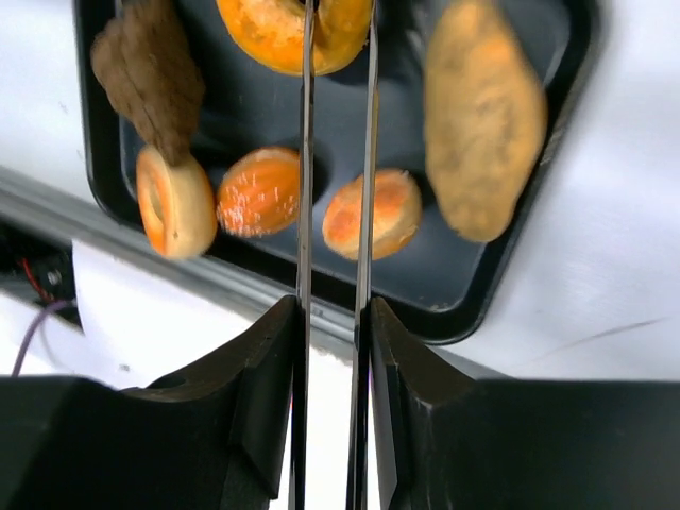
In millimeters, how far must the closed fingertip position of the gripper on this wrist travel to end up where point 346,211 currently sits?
113

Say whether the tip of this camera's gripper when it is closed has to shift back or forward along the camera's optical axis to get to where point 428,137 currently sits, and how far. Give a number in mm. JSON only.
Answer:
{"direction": "forward", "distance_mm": 88}

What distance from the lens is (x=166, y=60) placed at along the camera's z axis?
0.260 metres

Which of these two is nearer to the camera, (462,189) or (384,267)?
(462,189)

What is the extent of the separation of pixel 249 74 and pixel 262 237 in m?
0.122

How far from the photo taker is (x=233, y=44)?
28.8cm

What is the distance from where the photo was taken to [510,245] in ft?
0.830

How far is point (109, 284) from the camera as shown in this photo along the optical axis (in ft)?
1.386

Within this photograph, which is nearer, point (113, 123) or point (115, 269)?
point (113, 123)

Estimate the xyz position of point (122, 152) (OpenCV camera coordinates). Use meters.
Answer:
(-0.198, -0.087, 0.360)

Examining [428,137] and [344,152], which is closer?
[428,137]

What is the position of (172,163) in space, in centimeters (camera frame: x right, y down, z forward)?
(-11.6, -5.8, 27.1)

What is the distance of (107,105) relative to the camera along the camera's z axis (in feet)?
1.105

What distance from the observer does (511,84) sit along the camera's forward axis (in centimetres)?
21.0

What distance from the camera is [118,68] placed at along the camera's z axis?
0.250m

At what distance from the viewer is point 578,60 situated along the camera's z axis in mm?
212

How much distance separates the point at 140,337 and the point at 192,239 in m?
0.217

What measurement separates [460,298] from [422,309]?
3.0cm

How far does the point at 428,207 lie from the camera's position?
28.4 centimetres

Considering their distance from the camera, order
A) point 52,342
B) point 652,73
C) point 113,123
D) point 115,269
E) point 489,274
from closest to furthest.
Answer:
point 652,73 → point 489,274 → point 113,123 → point 115,269 → point 52,342

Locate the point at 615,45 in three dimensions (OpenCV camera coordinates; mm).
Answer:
(140, -109, 217)

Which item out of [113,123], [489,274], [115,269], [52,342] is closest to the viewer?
[489,274]

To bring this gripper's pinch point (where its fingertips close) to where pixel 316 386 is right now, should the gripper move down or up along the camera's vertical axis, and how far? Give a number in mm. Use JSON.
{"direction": "down", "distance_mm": 102}

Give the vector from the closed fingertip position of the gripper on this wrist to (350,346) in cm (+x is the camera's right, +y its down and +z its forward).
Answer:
(0.6, 6.2, 20.7)

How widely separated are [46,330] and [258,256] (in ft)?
1.150

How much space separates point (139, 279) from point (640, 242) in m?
0.412
